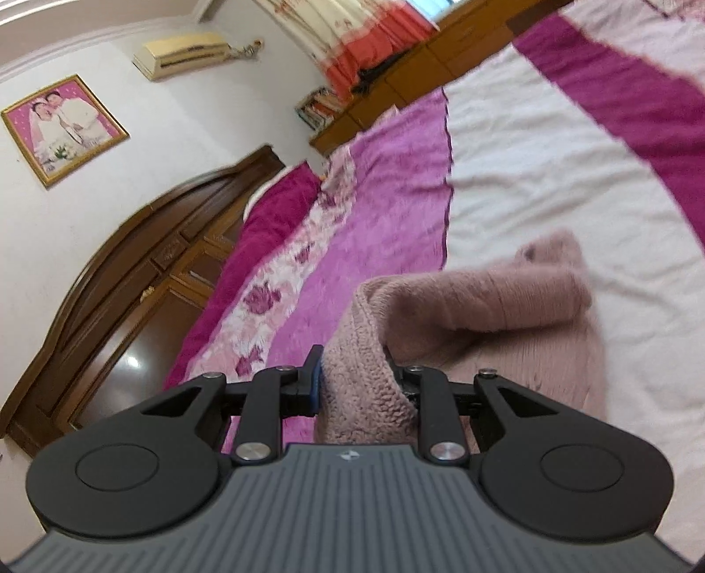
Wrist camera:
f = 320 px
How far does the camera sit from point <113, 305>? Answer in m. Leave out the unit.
1.028
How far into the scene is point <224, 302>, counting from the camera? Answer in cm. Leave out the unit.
91.4
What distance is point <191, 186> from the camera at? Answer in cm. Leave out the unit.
148.8
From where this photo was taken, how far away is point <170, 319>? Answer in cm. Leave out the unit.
108.9
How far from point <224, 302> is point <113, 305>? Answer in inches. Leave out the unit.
22.0
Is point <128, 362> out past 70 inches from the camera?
No.
